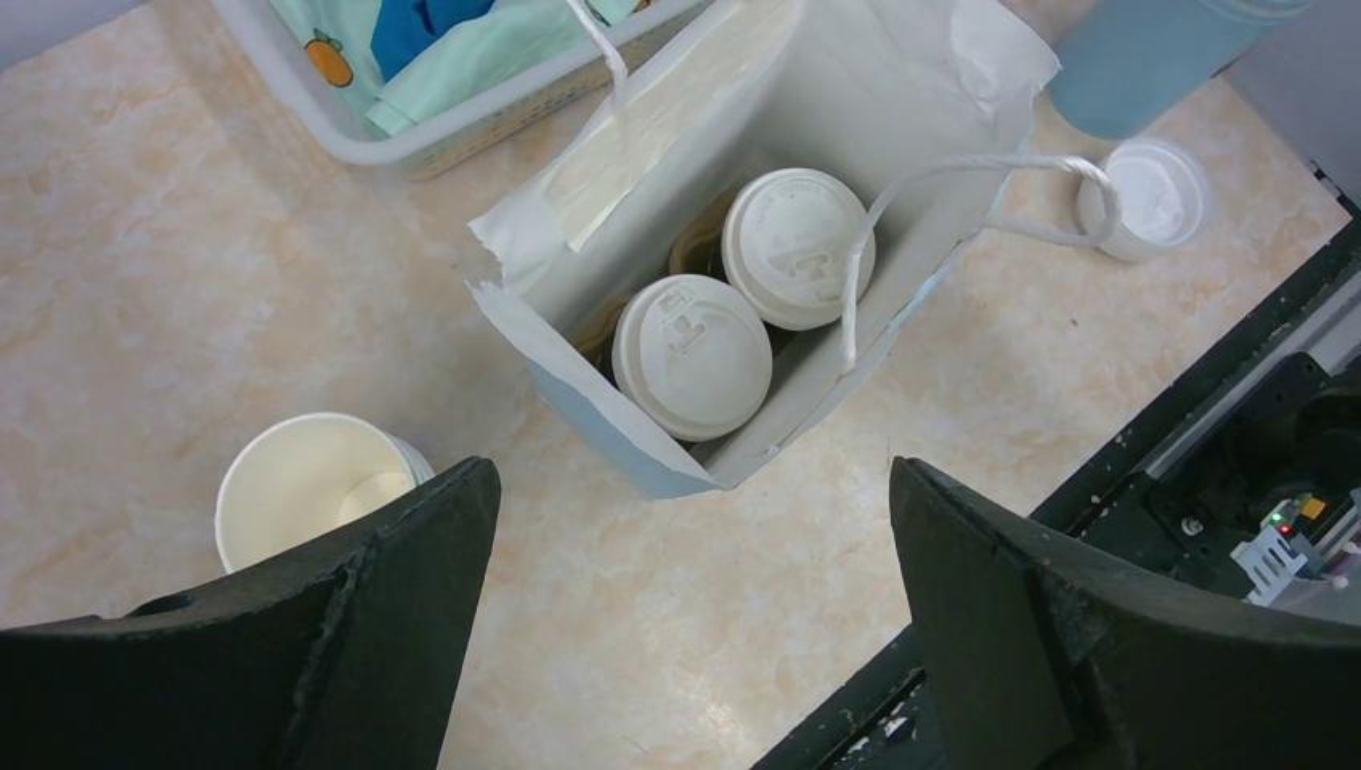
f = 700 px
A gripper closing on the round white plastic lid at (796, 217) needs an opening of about 3 inches.
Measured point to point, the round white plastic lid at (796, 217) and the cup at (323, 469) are 11 inches apart.
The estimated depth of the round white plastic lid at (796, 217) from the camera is 15 inches.
